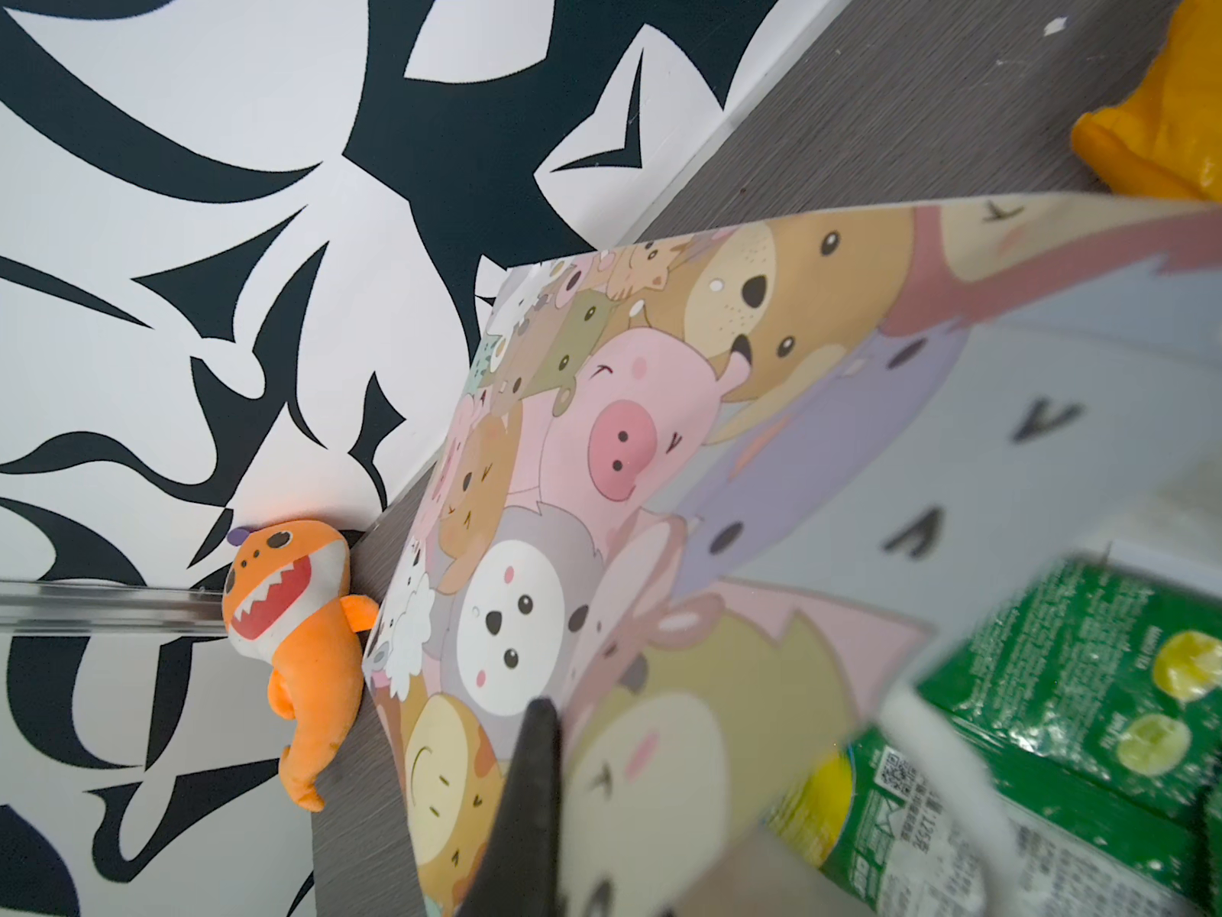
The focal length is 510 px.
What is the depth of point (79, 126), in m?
0.261
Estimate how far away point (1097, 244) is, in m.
0.062
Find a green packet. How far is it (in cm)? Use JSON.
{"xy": [1115, 676], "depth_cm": 14.7}
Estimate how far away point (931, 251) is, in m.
0.087
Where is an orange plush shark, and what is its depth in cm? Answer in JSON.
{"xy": [290, 616], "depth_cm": 44.6}
